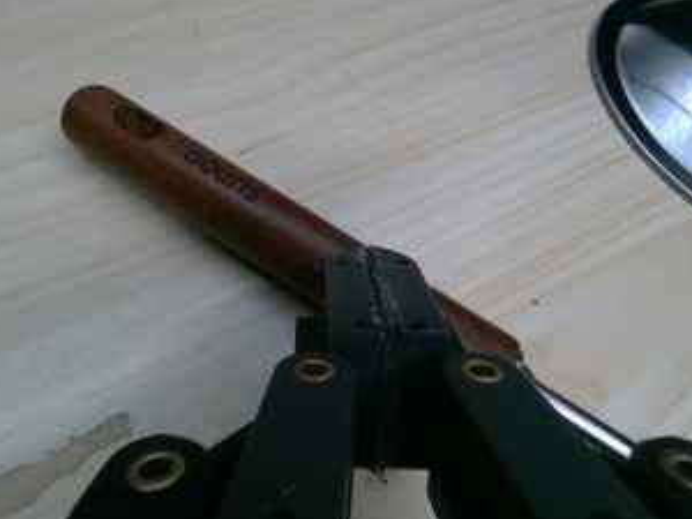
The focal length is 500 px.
### Estimate the distance between the camera and the surface at (420, 171). (in mm) Tell me briefly.
Approximately 152 mm.

### camera to the surface at (109, 8) distance pls
(in mm) Tell me briefly.
About 163 mm.

### Figure out whether the surface at (289, 342) or the surface at (414, 418) is nearer the camera. Tell me briefly.
The surface at (414, 418) is nearer the lens.

### Answer this for the image: the surface at (273, 54) closer to the camera than the surface at (35, 467)?
no

### Say the depth of the surface at (77, 125). (in mm) Tell me briefly.
Roughly 117 mm.

